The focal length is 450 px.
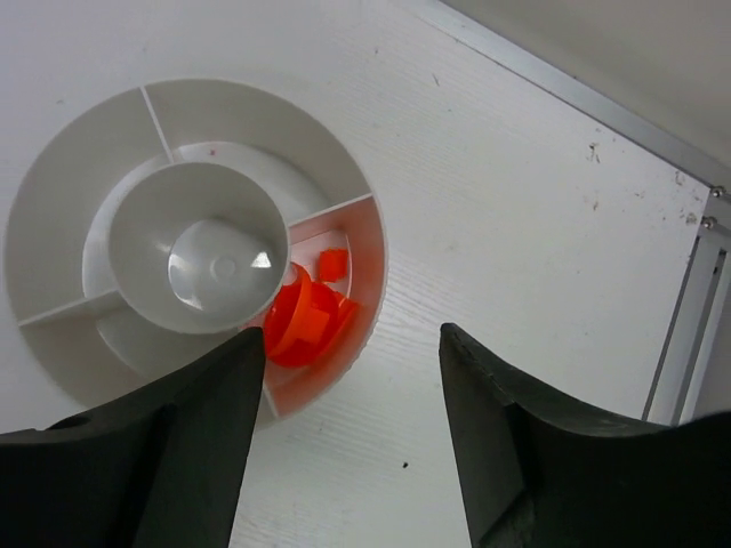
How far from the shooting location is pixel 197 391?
9.2 centimetres

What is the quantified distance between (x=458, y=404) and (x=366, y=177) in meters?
0.113

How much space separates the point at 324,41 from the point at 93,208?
0.594 feet

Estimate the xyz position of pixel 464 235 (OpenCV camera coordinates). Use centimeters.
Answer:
(6.6, -2.8, 31.0)

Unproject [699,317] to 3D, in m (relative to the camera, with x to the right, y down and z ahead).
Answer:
(0.275, 0.034, 0.369)

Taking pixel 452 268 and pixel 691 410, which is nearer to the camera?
pixel 452 268

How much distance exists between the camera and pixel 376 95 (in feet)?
0.989

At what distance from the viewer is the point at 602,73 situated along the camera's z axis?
0.345 m

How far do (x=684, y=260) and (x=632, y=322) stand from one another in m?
0.071

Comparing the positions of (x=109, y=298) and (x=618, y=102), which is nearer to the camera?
(x=109, y=298)

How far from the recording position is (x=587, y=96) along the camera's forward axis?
34.4 cm

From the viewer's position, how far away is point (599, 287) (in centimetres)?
33.2

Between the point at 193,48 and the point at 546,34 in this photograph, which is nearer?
the point at 193,48

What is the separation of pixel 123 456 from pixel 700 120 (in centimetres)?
44.1

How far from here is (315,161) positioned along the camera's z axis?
0.215m

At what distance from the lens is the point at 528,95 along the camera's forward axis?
32.8 cm

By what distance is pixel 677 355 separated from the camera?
1.174 ft
